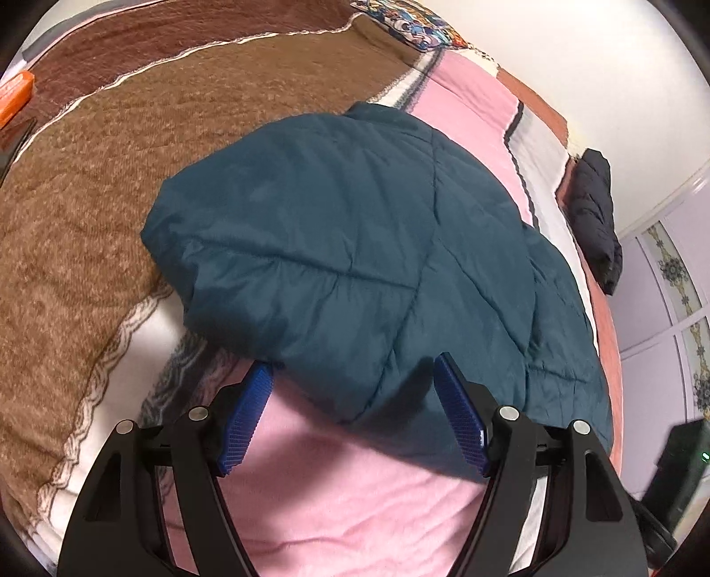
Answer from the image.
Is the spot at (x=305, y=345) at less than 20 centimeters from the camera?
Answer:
Yes.
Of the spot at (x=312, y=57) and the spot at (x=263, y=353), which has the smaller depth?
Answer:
Should be the spot at (x=263, y=353).
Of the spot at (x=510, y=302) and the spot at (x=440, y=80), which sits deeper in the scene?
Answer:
Looks like the spot at (x=440, y=80).
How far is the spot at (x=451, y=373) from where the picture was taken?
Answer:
Depth: 9.6 centimeters.
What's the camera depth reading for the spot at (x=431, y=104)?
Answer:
50.7 centimeters from the camera.
